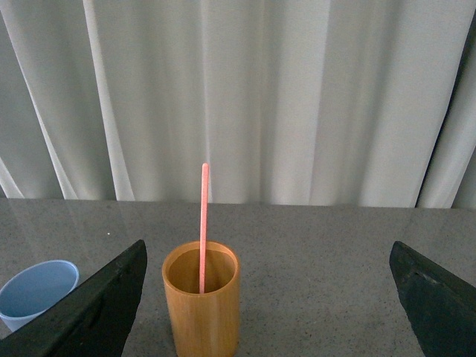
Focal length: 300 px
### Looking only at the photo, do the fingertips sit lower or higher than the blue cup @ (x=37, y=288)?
The fingertips are higher in the photo.

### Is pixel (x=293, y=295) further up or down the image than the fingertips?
Pixel (x=293, y=295) is further down in the image.

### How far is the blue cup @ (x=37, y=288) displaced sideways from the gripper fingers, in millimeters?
Looks like 250 millimeters to the left.

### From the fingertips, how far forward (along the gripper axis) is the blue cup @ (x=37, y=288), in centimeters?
Roughly 16.4 centimeters.

